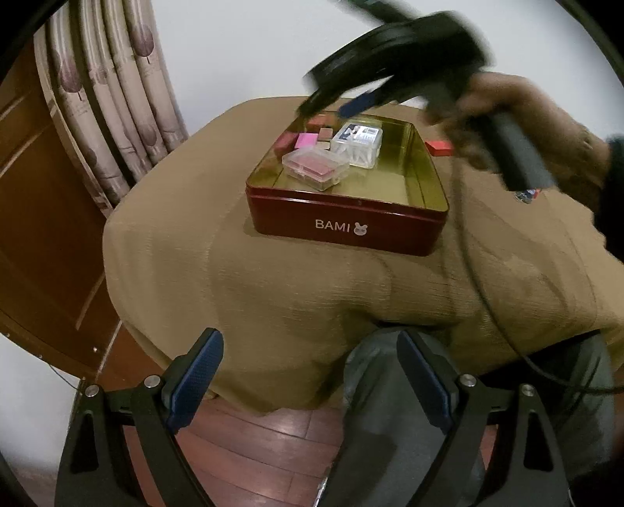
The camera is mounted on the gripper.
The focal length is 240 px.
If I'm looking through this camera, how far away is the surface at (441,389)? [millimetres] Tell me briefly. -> 63 mm, roughly.
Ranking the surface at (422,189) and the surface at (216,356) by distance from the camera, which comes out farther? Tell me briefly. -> The surface at (422,189) is the more distant one.
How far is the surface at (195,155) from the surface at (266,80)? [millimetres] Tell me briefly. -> roughly 405 mm
